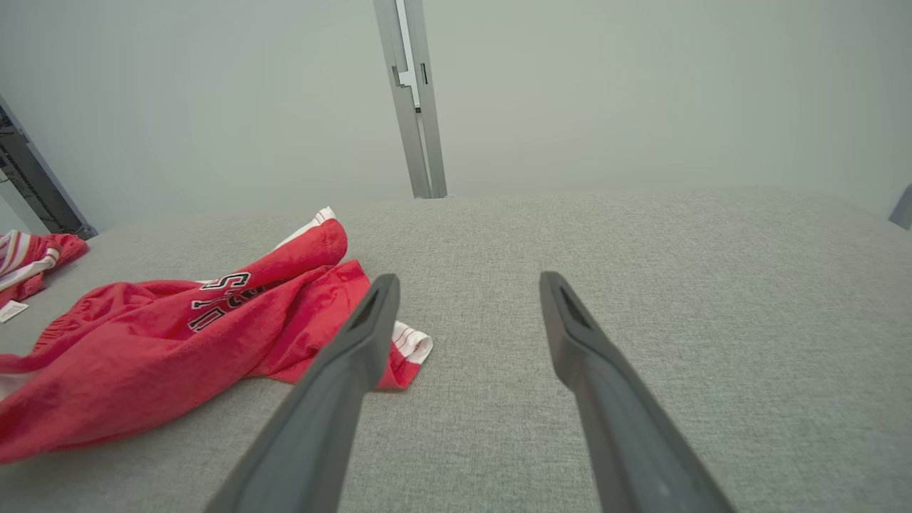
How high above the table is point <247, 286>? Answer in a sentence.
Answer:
Its height is 5.5 cm.
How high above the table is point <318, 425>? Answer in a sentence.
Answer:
Its height is 12.4 cm.
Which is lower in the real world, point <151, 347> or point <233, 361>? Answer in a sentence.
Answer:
It's point <233, 361>.
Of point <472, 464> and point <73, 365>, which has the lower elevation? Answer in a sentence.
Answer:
It's point <472, 464>.
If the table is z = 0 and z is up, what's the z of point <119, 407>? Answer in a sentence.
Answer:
Its height is 3.9 cm.
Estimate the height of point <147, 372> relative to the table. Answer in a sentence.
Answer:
Its height is 5.1 cm.
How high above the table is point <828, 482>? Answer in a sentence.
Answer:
Its height is 0.0 cm.
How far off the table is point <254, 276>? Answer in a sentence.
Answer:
It's 5.8 cm up.
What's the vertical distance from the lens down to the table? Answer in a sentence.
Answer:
It's 18.0 cm up.
